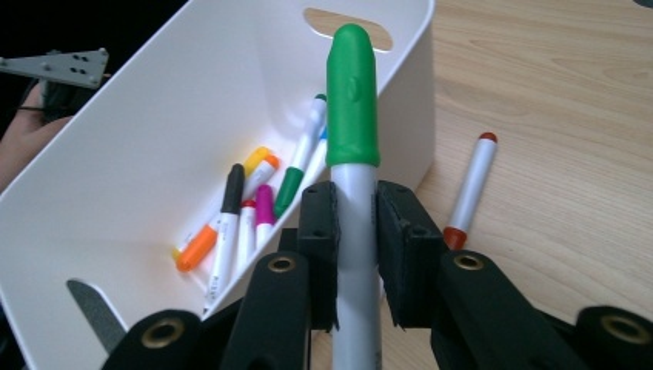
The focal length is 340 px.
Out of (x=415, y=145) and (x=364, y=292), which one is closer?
(x=364, y=292)

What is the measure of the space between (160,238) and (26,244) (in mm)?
100

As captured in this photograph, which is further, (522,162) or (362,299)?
(522,162)

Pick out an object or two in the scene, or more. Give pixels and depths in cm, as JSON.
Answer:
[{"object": "white bin", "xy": [145, 145], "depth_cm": 26.3}, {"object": "green cap", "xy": [353, 139], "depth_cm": 9.0}]

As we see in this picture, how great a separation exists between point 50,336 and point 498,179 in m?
0.298

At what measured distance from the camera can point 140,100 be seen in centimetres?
24.8

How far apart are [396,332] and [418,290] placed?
7.33 inches

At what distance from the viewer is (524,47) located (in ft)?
1.010

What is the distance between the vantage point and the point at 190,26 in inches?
9.84

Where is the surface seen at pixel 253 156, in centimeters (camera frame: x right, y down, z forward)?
(-7.1, -2.8, 32.8)

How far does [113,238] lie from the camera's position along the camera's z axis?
0.875 ft

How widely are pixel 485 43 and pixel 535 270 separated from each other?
0.713 ft

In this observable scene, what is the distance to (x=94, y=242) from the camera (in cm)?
25.4

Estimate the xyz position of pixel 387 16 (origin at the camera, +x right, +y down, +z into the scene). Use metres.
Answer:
(0.039, -0.106, 0.210)

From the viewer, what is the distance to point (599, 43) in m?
0.286

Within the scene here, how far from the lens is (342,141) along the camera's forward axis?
0.091 meters

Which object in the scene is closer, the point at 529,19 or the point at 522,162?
the point at 522,162

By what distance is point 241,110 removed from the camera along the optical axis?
1.030ft
